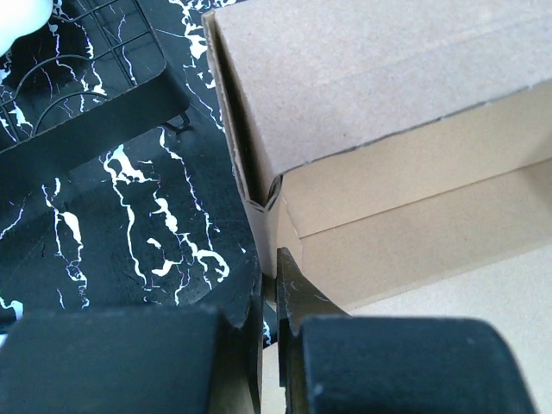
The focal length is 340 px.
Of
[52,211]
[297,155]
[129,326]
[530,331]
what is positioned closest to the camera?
[129,326]

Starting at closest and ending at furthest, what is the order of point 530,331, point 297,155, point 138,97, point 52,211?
point 297,155 → point 138,97 → point 530,331 → point 52,211

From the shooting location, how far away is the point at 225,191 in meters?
0.255

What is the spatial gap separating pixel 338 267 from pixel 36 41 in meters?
0.302

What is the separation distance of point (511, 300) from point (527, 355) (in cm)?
3.6

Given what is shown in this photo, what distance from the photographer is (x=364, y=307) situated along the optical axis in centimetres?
23.3

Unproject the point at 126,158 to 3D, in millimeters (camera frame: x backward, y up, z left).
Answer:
(-259, 40, 117)

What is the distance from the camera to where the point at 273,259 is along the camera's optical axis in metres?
0.113

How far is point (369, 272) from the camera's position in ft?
0.782

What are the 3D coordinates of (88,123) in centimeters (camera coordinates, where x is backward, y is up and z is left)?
(-19.4, 5.0, 11.0)

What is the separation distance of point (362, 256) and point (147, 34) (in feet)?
0.810

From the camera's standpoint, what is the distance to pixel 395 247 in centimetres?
24.1

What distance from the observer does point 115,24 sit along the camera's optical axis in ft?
0.904

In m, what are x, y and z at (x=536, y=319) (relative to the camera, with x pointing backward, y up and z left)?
(-0.229, -0.075, -0.178)

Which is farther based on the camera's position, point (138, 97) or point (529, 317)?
point (529, 317)

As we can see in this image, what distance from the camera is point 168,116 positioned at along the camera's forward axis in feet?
0.756

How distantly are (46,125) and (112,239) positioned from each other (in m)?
0.107

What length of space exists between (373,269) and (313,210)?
0.062m

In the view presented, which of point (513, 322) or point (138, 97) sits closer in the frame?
point (138, 97)

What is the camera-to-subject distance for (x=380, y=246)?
242 mm

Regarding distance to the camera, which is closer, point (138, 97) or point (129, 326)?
point (129, 326)

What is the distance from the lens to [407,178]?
0.752 feet

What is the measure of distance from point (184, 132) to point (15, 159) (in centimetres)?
11.0
